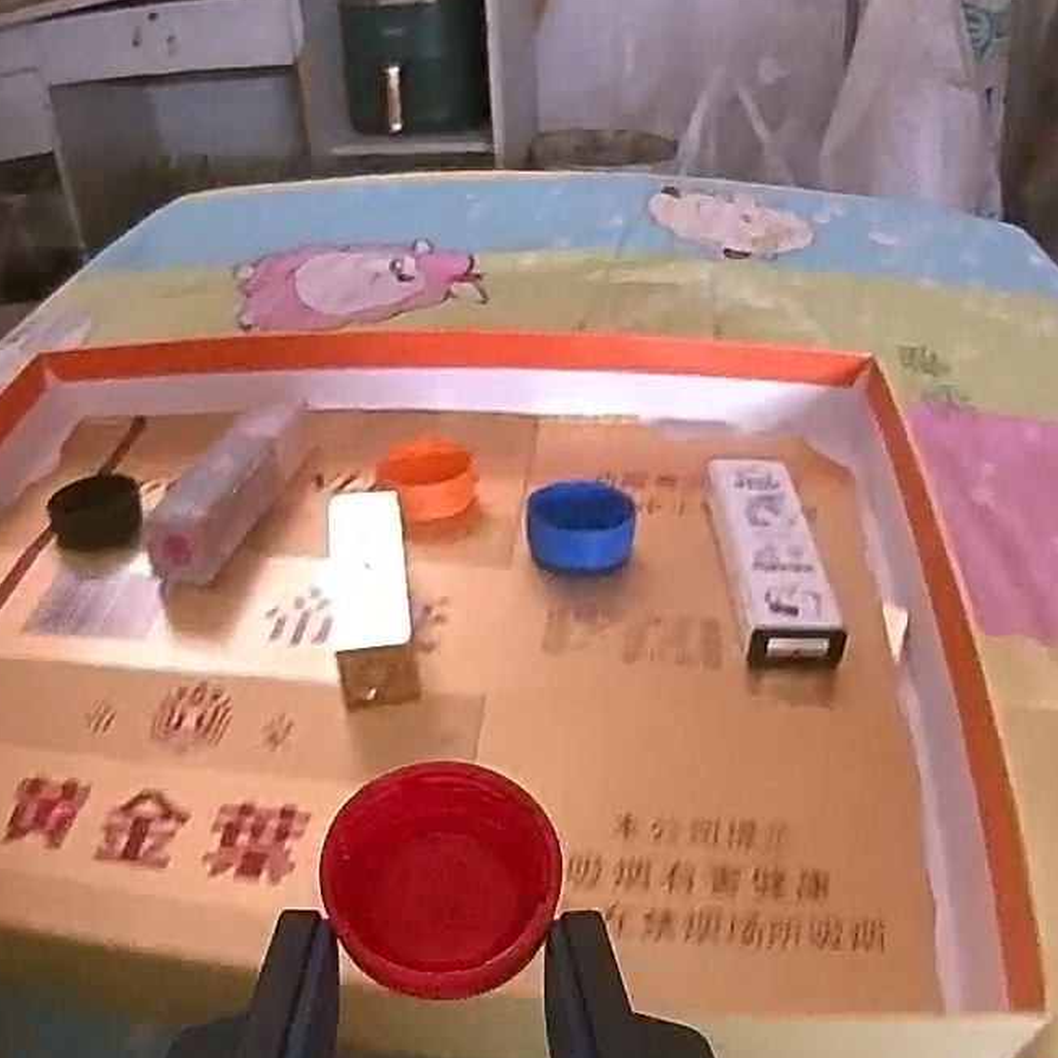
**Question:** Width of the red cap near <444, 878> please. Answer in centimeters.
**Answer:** 3.1 centimeters.

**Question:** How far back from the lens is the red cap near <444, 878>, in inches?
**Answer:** 5.1 inches.

